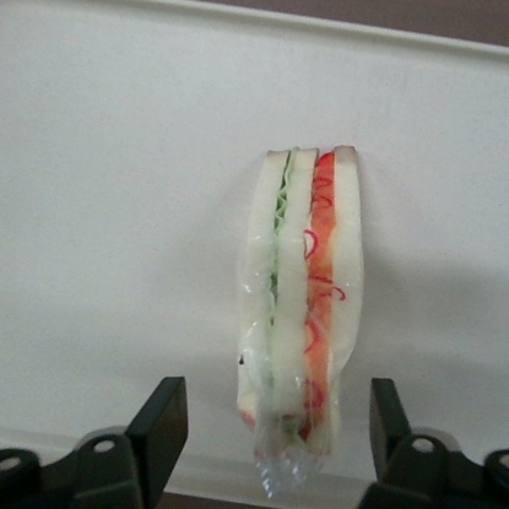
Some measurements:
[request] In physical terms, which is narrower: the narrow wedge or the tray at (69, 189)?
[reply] the narrow wedge
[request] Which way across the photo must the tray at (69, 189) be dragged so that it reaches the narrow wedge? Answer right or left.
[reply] right
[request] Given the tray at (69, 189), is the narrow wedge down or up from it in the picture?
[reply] down
